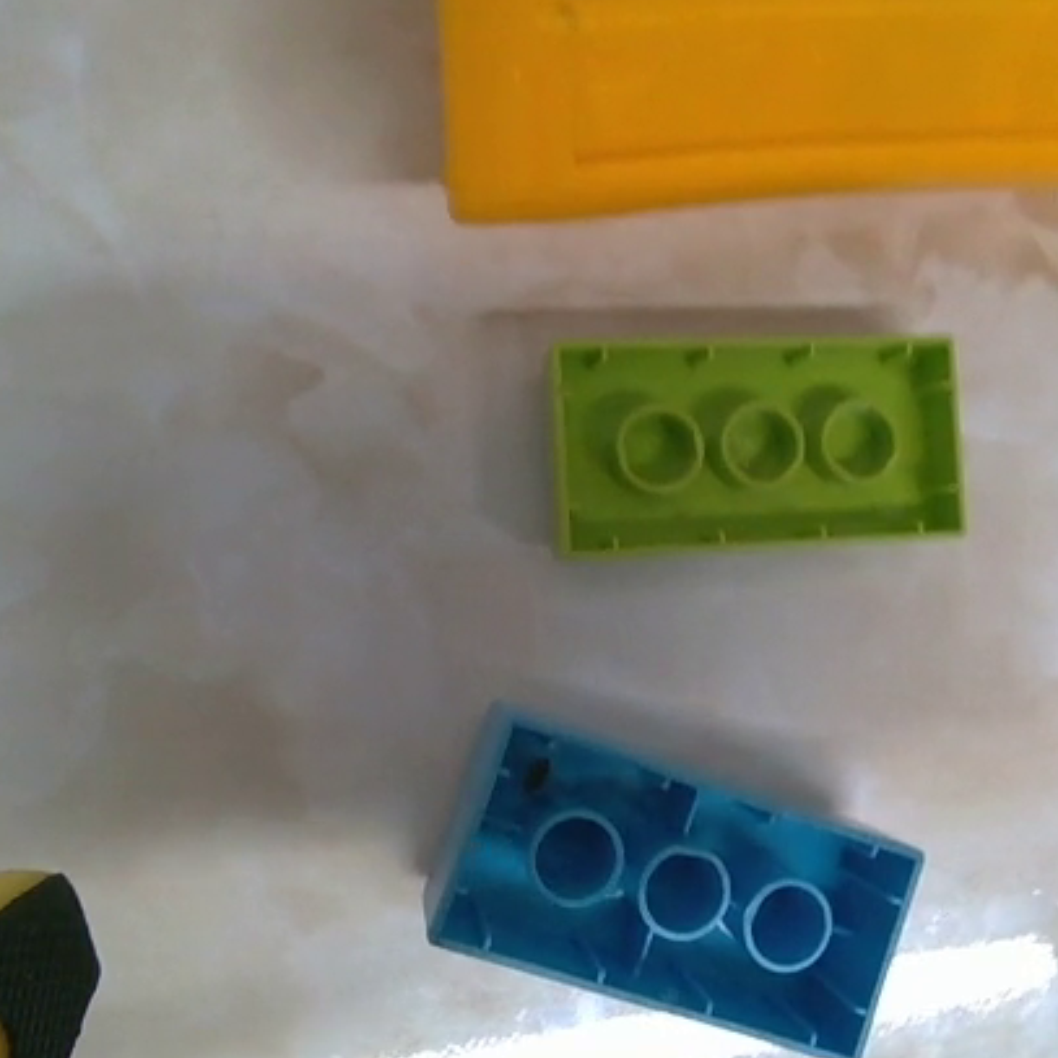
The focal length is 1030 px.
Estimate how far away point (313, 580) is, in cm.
15.3
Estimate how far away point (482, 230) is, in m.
0.16
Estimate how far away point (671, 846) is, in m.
0.14
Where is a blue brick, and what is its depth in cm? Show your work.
Location: (599, 869)
Endpoints: (457, 821), (888, 965)
Size in pixels = √((888 − 457)² + (965 − 821)²) = 454 px
True size ≈ 6.5 cm
Depth = focal length × true size ÷ size in pixels = 1030 × 6.5 ÷ 454 = 14.7 cm
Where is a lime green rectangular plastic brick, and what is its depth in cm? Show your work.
Location: (695, 445)
Endpoints: (557, 450), (957, 429)
Size in pixels = √((957 − 557)² + (450 − 429)²) = 401 px
True size ≈ 6.3 cm
Depth = focal length × true size ÷ size in pixels = 1030 × 6.3 ÷ 401 = 16.2 cm
